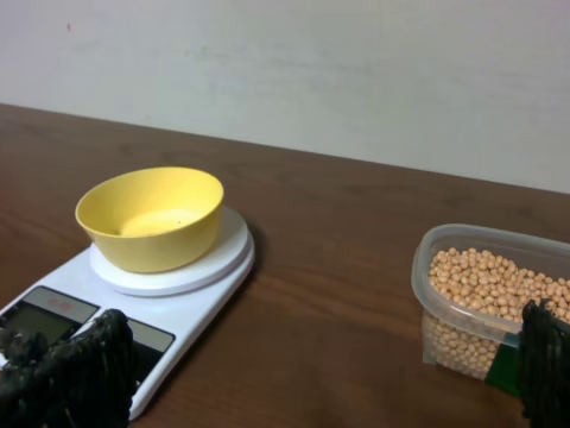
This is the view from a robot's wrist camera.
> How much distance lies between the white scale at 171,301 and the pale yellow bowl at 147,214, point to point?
About 10 cm apart.
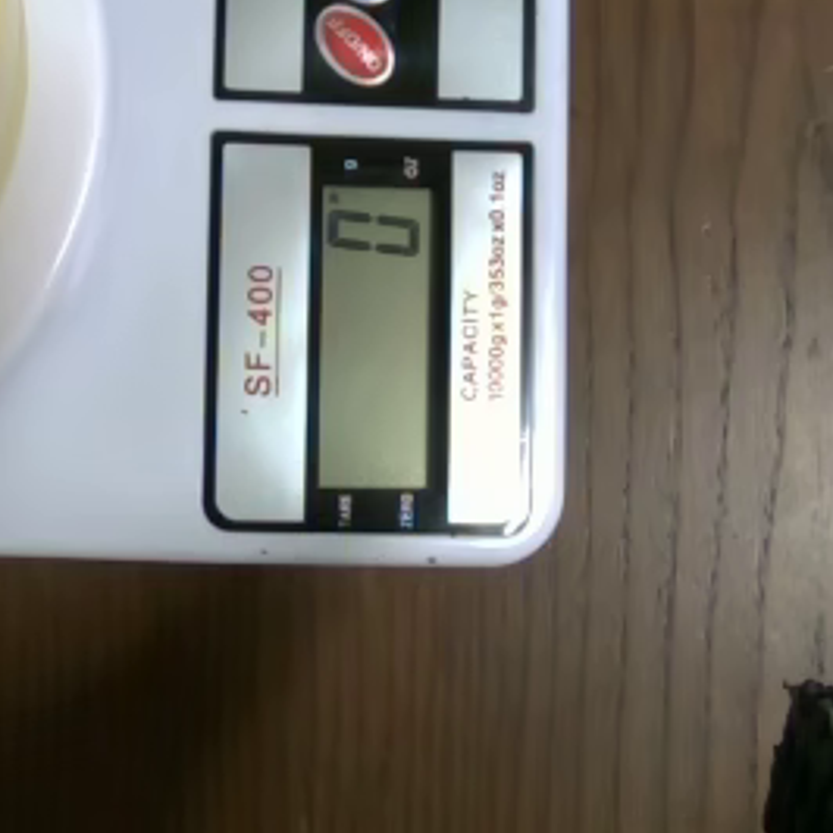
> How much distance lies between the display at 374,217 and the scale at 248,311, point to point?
About 3 cm apart.
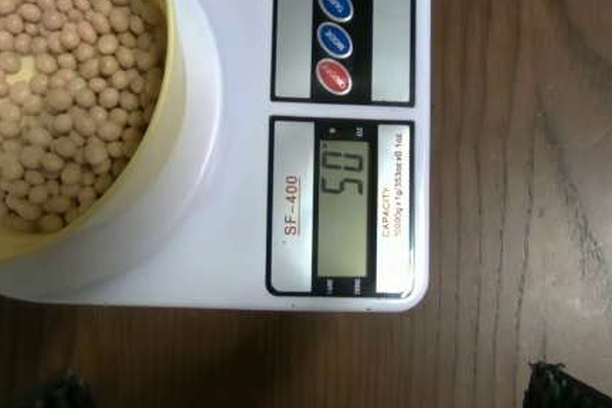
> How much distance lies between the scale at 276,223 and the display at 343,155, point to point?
About 4 cm apart.
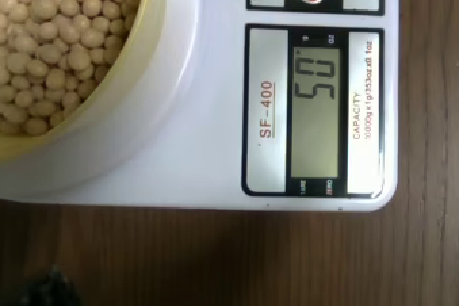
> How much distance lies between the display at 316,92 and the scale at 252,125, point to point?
About 3 cm apart.
